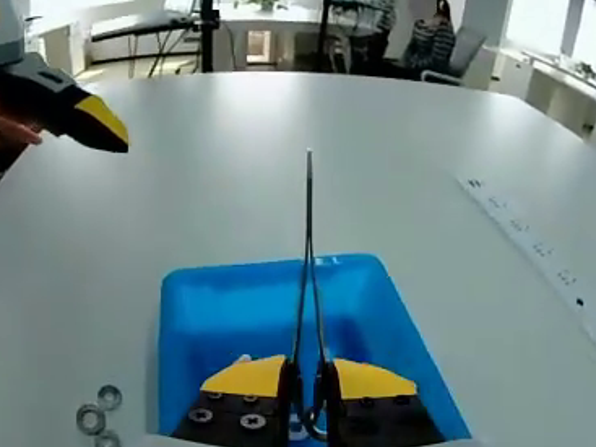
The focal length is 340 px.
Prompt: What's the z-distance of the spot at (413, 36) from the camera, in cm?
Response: ~189.4 centimeters.

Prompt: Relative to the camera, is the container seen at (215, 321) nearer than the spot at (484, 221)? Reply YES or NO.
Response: YES.

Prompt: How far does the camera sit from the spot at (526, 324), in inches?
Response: ~8.5 inches.

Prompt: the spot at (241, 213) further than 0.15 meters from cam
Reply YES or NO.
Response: YES.

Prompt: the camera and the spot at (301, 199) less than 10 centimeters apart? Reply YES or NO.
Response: NO.

